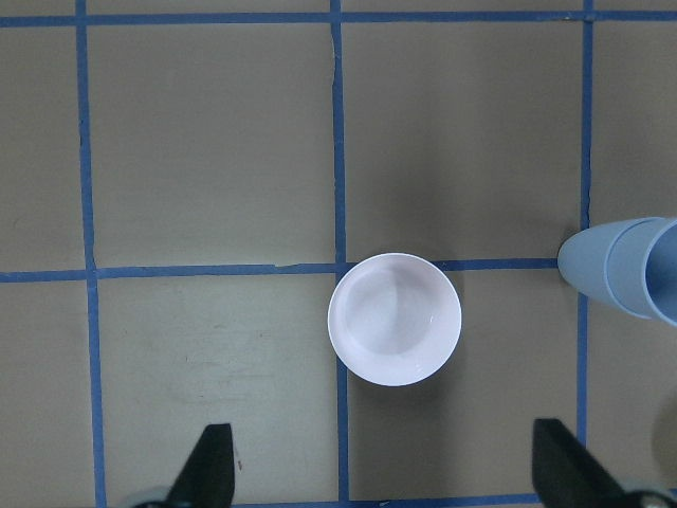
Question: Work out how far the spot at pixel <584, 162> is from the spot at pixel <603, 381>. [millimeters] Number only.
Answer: 218

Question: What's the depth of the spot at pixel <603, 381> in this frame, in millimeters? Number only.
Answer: 494

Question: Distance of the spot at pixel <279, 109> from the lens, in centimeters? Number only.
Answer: 45.6

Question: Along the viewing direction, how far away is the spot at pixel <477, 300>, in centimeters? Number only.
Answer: 48.0

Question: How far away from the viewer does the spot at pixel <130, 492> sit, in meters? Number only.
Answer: 0.489

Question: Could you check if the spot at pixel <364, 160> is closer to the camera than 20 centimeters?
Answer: no

